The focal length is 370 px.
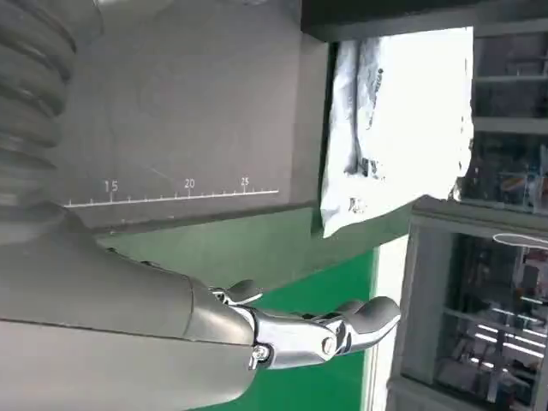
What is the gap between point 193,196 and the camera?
0.801 ft

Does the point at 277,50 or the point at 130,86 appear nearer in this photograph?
the point at 130,86

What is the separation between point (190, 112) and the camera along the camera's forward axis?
23.2cm

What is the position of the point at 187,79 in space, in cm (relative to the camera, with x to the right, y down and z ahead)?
(-5.2, -7.6, 22.7)

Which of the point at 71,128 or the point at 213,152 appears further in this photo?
the point at 213,152

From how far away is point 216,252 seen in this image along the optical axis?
319mm

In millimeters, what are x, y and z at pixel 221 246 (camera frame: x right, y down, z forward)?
(-44, 35, 321)

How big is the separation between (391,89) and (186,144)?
0.24 m

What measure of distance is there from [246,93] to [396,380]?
9.454 feet

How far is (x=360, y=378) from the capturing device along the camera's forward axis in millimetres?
777

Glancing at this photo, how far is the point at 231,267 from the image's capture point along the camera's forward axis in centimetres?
33.5

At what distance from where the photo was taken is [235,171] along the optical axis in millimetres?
270

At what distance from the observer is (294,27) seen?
0.29 m

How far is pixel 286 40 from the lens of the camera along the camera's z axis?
0.950ft

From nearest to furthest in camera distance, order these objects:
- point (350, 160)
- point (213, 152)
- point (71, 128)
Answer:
point (71, 128)
point (213, 152)
point (350, 160)

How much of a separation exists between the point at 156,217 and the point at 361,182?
0.809ft

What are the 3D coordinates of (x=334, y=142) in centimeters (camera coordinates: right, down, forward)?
(6.6, -6.8, 39.7)

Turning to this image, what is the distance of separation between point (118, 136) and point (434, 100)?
0.36 metres

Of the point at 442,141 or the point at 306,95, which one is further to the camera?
the point at 442,141

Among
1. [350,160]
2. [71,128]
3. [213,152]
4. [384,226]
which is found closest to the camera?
[71,128]

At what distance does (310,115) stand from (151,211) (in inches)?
6.70

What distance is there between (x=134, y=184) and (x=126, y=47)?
2.80 inches

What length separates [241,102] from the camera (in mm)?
264
